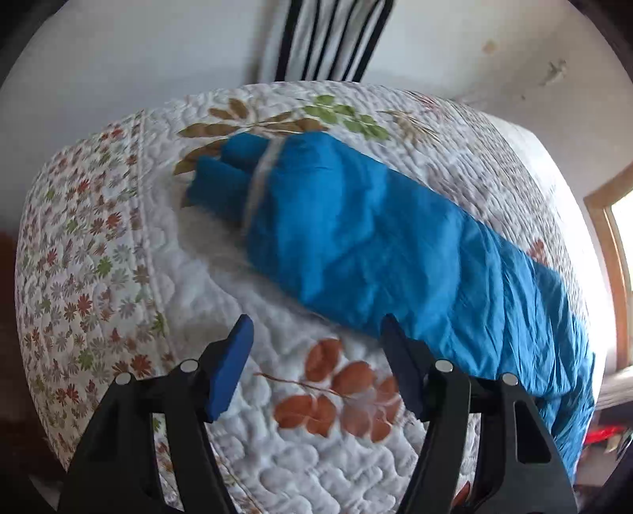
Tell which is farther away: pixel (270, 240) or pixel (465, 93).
pixel (465, 93)
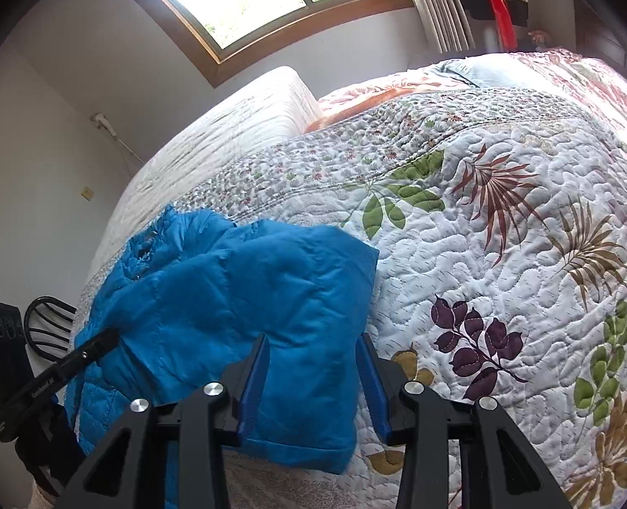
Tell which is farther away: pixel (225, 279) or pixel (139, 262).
pixel (139, 262)
